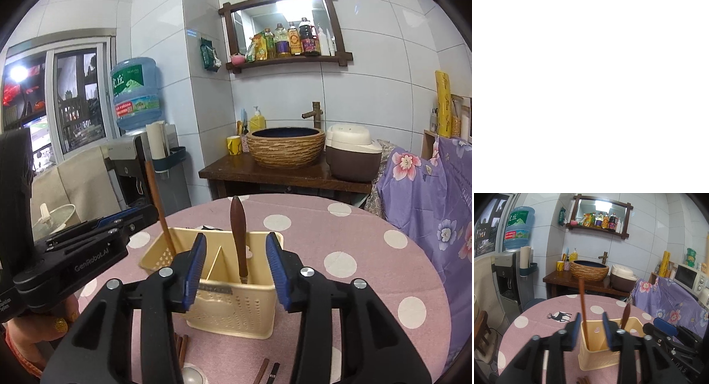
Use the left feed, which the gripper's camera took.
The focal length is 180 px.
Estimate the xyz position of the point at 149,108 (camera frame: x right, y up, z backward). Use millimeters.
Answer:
(-432, 415, -773)

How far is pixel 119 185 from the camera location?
0.934 meters

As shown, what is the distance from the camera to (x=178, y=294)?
0.221ft

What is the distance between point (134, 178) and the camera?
2.927ft

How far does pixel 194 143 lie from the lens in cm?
91.9

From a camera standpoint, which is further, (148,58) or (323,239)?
(148,58)

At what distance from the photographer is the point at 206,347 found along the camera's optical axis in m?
0.191

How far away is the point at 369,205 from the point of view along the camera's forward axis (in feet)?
1.864

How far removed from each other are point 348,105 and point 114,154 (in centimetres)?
132.1

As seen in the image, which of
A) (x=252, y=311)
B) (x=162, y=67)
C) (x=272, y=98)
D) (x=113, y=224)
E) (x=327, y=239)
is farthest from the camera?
(x=272, y=98)

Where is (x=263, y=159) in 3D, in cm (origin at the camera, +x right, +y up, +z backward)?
(12.0, 14.0, -78.5)

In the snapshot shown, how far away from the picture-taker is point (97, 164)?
0.816 meters

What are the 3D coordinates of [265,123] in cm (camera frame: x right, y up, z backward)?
(19.0, 43.4, -109.6)

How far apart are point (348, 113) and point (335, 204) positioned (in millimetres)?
698

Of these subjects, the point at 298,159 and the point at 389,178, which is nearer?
the point at 389,178

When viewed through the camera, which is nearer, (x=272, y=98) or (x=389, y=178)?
(x=389, y=178)

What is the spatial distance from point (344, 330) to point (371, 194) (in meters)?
0.689

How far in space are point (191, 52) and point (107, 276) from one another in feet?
3.239

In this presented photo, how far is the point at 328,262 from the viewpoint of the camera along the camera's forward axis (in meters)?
0.305

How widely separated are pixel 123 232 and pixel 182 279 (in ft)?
0.204

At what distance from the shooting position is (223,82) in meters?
0.992

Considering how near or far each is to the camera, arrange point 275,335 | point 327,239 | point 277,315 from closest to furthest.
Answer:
point 275,335, point 277,315, point 327,239

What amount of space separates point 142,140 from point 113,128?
1.296 ft
